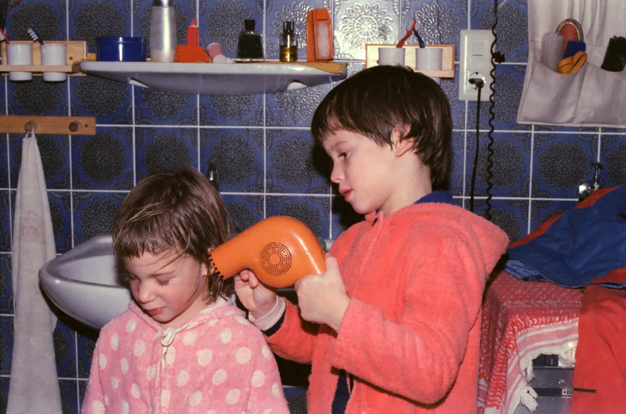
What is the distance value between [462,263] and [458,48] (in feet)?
3.88

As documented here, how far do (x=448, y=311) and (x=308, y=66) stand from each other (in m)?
1.10

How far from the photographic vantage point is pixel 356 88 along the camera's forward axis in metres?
1.16

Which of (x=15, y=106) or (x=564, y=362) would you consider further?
(x=15, y=106)

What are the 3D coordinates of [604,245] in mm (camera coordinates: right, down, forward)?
(763, 100, 1699)

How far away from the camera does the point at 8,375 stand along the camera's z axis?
231 centimetres

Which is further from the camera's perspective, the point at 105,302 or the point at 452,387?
the point at 105,302

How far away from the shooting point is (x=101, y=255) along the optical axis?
1940 mm

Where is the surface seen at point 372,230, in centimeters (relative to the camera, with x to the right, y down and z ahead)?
(11, 4, 122)

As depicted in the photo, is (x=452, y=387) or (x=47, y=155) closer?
(x=452, y=387)

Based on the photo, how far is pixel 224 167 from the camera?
2119 mm

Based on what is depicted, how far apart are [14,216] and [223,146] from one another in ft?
2.43

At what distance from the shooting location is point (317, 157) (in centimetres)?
210

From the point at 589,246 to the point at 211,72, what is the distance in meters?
1.15

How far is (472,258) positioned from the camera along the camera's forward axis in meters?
1.02

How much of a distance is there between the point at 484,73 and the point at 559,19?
271 mm

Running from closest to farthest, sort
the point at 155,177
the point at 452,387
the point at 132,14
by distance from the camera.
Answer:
1. the point at 452,387
2. the point at 155,177
3. the point at 132,14

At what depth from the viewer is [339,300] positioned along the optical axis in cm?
98

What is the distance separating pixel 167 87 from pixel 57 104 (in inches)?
15.5

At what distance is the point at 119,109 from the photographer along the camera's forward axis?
2.11 m

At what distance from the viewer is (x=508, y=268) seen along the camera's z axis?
1.84 m

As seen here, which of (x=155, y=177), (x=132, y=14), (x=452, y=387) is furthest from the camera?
(x=132, y=14)

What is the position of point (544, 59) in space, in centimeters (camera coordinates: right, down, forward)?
(72, -46, 201)
